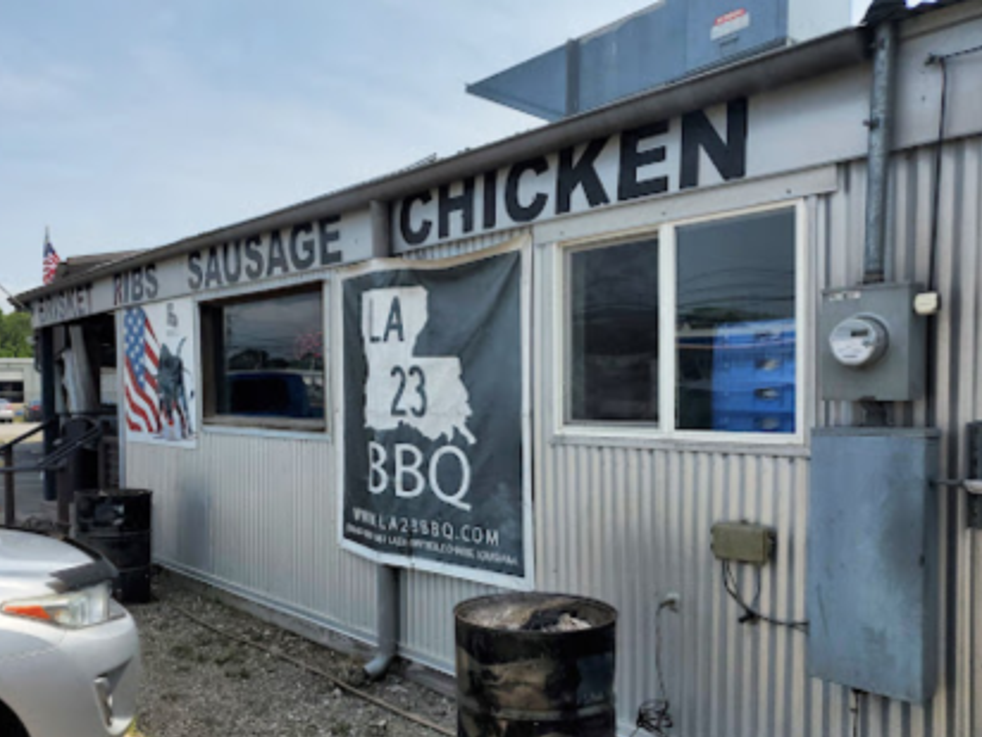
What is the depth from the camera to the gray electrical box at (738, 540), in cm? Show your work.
Opposite edges: (710, 537), (776, 546)
True size across the view: about 28.4 cm
Apparent size = sqrt((776 - 710)^2 + (546 - 537)^2) = 67 px
Focal length: about 840 px
Distance = focal length * true size / apparent size = 840 * 28.4 / 67 = 356.1 cm
